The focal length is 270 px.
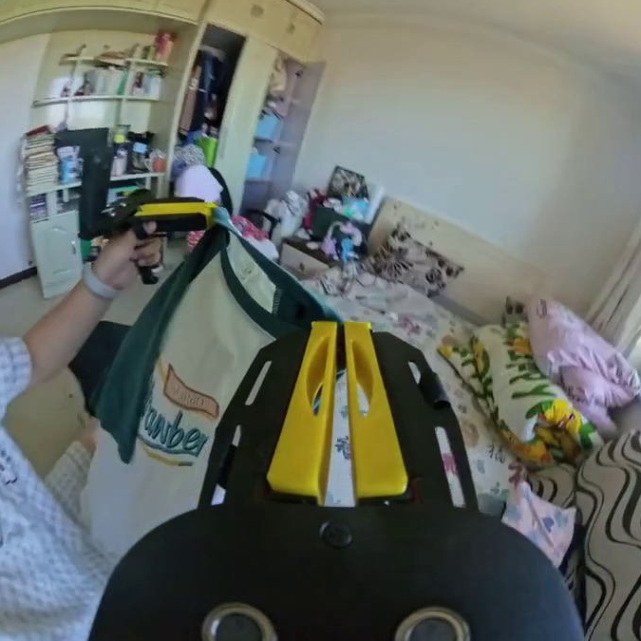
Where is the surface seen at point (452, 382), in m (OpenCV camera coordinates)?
(0.675, 0.315, 1.246)

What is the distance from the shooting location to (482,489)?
0.748 meters

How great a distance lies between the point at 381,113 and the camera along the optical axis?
2.023m

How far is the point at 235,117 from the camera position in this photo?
2.003 meters

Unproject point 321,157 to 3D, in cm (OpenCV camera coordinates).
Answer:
(-1.1, -168.8, 248.9)

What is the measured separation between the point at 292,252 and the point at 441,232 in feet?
4.228

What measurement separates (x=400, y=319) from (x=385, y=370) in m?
1.649

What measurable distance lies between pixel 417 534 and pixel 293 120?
3341mm

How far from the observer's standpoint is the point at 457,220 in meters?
1.981

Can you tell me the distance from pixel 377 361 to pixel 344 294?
1.675 metres

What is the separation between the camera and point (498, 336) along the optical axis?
51.81 inches

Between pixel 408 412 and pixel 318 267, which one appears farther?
pixel 318 267

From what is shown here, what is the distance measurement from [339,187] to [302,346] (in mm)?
2643

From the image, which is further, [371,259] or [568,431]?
[371,259]

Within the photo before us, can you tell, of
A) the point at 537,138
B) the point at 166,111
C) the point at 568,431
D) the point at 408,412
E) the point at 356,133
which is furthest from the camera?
the point at 356,133

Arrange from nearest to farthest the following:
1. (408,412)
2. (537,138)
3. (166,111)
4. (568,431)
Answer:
(408,412) < (568,431) < (537,138) < (166,111)

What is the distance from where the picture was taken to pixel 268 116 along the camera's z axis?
96.24 inches

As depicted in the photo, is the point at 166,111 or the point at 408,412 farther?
the point at 166,111

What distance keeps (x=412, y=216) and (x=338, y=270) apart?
845mm

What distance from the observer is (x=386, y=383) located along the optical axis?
84mm

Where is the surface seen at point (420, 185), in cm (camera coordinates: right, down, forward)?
(85.5, -118.5, 207.4)

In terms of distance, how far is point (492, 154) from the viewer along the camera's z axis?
1641mm

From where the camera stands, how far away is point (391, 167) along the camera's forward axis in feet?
7.077
